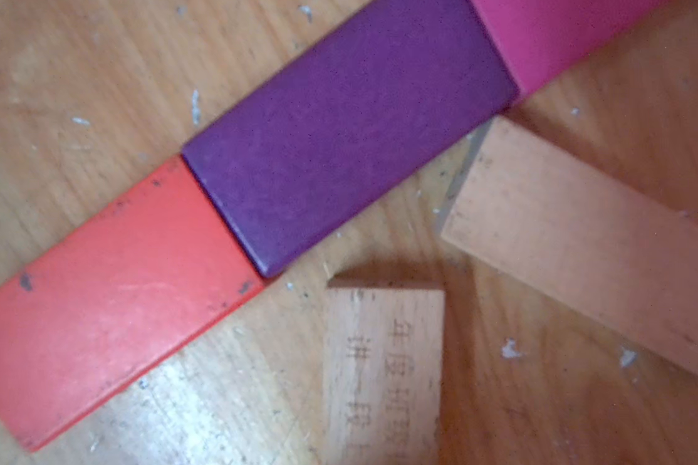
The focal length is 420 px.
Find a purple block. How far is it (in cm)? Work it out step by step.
Pixel: (398, 83)
Opposite edges: (220, 212), (480, 22)
Apparent size = sqrt((480 - 220)**2 + (212 - 22)**2) = 322 px
Real size ~ 5.9 cm
Depth = focal length * real size / apparent size = 420 * 5.9 / 322 = 7.7 cm
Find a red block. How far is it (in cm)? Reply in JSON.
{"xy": [148, 274], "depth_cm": 8.3}
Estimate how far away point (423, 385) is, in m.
0.082
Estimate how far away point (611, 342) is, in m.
0.099
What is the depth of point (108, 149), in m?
0.094
